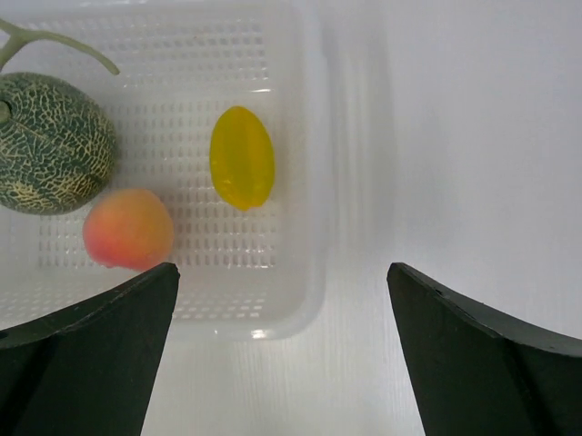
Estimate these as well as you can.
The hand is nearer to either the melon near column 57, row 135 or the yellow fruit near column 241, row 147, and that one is the yellow fruit.
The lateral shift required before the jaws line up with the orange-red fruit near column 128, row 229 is 12.9 cm to the left.
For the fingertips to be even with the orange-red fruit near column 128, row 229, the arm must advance 10.2 cm.
